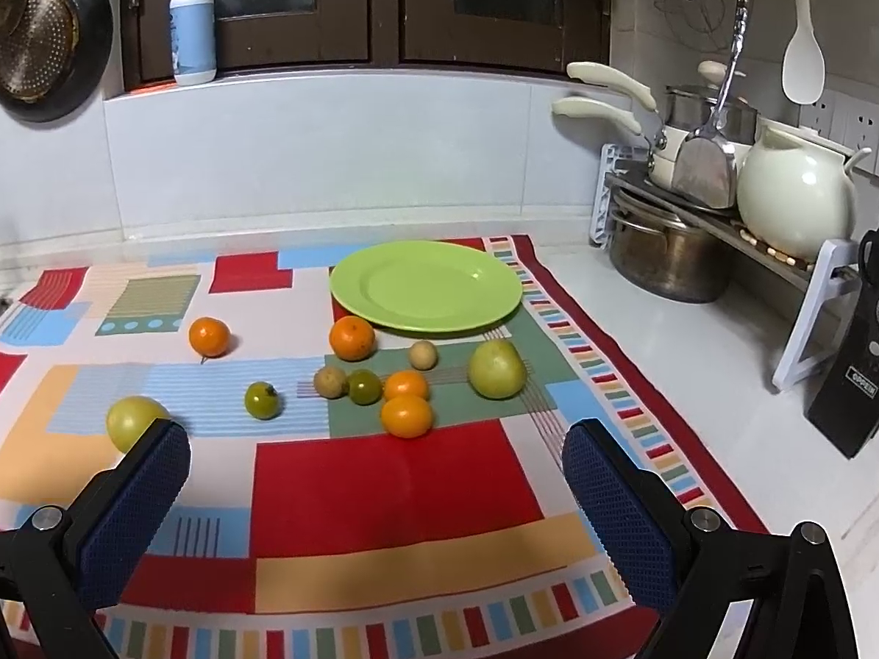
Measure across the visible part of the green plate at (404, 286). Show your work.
True size: about 21.7 cm
Edges: (330, 286), (521, 286)
Apparent size = 521 - 330 = 191 px
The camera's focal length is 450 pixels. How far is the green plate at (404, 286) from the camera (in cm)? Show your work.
Distance from the camera = focal length * true size / apparent size = 450 * 21.7 / 191 = 51.1 cm
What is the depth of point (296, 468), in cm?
29.7
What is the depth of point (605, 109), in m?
0.522
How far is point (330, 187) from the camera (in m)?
0.602
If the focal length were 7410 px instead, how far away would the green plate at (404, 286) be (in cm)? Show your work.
Distance from the camera = focal length * true size / apparent size = 7410 * 21.7 / 191 = 841.9 cm
